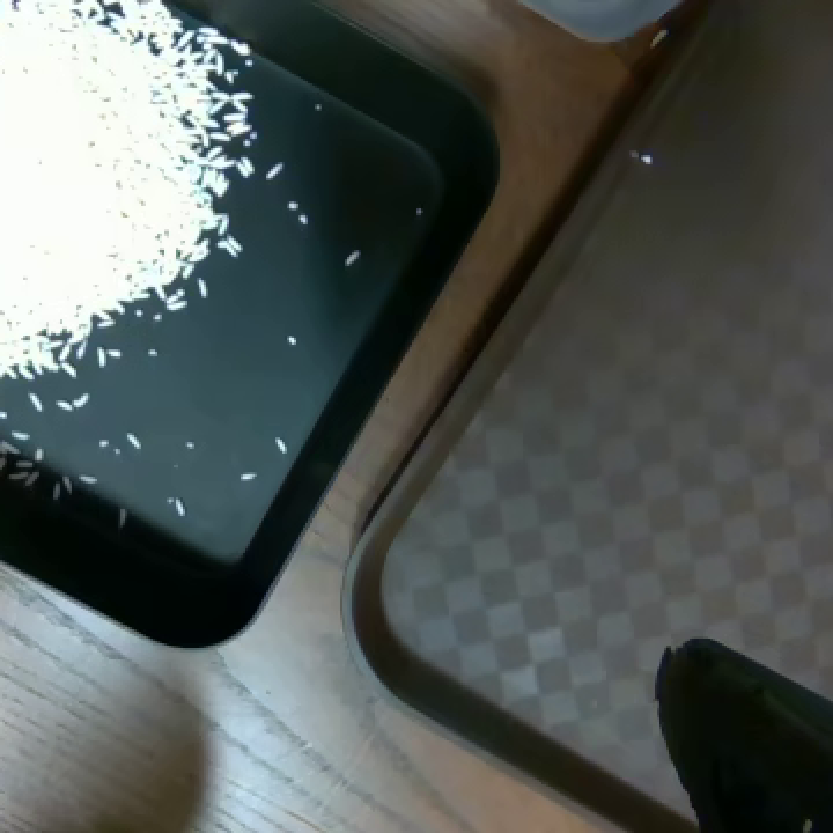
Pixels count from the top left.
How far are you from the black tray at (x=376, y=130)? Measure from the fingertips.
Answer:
Roughly 20.0 cm.
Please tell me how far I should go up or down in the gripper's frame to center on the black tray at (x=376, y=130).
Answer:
4.9 cm up.
